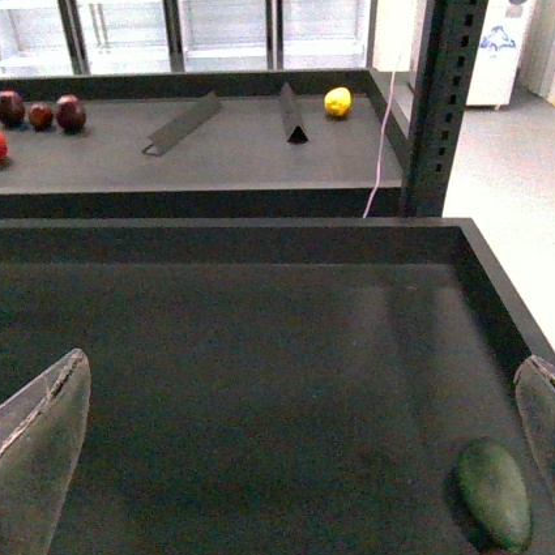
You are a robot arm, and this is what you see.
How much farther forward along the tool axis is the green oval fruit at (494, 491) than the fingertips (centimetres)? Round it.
21 cm
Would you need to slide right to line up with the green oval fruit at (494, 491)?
yes
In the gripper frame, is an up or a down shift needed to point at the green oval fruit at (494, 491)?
down
